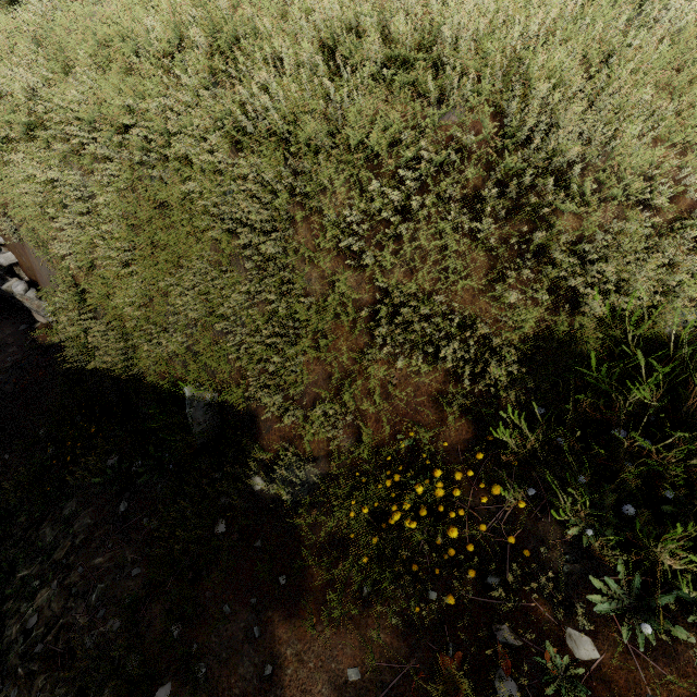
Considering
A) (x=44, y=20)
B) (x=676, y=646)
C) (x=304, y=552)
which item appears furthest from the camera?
(x=44, y=20)

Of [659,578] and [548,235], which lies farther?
[548,235]

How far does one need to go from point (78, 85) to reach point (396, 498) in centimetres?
392

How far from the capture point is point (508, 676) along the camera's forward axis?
159 cm

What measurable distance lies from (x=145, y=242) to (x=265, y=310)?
1.30m

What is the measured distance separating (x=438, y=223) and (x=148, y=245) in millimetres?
2526

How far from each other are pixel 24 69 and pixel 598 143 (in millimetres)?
4474

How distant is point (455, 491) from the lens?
208 centimetres

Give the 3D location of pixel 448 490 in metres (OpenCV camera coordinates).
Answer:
(0.61, 0.87, 2.14)

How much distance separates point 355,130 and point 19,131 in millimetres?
3264

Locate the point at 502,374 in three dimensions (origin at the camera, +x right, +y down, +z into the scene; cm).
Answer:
(99, 17, 225)

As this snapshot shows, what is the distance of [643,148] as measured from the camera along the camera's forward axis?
1881 mm

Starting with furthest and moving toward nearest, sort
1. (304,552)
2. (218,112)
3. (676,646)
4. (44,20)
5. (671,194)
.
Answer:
1. (44,20)
2. (218,112)
3. (304,552)
4. (671,194)
5. (676,646)

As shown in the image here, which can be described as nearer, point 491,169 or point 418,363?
point 491,169

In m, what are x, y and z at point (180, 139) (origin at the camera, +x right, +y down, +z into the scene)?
(-1.26, -1.57, 2.62)

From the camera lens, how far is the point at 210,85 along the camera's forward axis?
2.42 m

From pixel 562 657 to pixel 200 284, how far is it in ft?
10.8

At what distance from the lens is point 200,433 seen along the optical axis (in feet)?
9.70

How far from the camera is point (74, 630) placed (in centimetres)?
256

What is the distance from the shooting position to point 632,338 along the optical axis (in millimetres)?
2039

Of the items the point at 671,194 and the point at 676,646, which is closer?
the point at 676,646

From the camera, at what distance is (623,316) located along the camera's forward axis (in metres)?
1.98

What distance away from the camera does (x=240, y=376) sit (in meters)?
2.99
